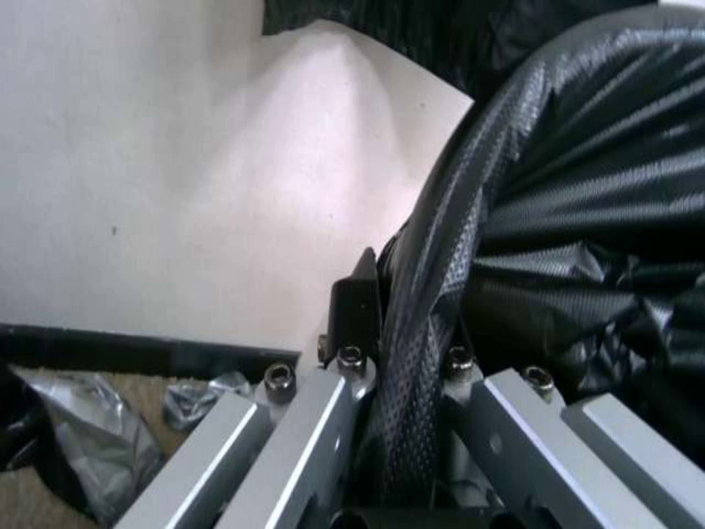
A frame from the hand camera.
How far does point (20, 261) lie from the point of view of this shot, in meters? 0.356 m.
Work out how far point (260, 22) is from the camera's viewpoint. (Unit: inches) 11.5 in.
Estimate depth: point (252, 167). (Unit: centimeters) 35.3 cm.
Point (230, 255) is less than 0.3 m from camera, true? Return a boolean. False
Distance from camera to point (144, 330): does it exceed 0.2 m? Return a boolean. True
